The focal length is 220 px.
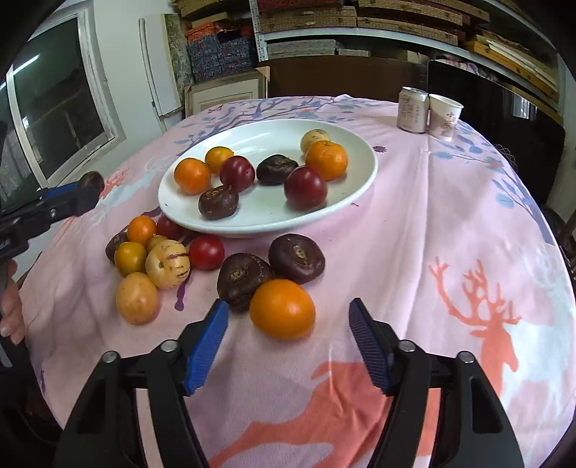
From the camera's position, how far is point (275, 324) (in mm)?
118

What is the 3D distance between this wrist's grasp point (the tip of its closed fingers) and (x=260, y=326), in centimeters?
2.2

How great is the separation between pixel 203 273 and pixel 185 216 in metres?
0.072

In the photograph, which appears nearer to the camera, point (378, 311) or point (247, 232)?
point (378, 311)

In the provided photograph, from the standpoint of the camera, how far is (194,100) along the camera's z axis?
118.2 centimetres

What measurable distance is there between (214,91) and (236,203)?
1.379 meters

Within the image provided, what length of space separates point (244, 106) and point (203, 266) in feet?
1.882

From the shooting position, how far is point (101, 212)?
0.900 feet

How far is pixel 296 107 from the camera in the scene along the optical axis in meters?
0.485

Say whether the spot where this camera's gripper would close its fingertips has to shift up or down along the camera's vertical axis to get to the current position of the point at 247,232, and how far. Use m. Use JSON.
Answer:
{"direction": "up", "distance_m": 0.046}

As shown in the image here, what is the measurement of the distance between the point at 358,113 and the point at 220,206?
0.414 metres

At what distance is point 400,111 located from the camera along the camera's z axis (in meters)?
0.343

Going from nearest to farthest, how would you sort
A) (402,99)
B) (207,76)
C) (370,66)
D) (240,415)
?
(240,415)
(402,99)
(370,66)
(207,76)

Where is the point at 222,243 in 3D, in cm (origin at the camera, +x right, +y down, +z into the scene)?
(-5.6, -0.2, 17.9)

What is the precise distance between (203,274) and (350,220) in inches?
5.56

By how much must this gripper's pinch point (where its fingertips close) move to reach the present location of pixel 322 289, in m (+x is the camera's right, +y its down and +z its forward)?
(0.023, -0.005, 0.029)

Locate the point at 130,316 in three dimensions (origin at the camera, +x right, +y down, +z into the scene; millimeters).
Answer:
(-125, 56, 135)

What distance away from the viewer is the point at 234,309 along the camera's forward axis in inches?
6.00

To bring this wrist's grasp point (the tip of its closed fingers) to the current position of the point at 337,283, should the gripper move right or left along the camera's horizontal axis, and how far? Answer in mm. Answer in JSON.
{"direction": "right", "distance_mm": 34}

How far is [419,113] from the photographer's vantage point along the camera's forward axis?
0.316m

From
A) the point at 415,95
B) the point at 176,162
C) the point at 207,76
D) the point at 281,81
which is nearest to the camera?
the point at 176,162

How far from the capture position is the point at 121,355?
0.127m

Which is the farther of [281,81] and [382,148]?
[281,81]

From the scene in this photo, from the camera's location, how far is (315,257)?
155 mm

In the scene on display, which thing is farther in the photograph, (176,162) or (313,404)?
(176,162)

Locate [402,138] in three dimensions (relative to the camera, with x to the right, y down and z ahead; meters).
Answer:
(0.202, -0.191, 0.326)

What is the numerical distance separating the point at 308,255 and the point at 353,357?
76 mm
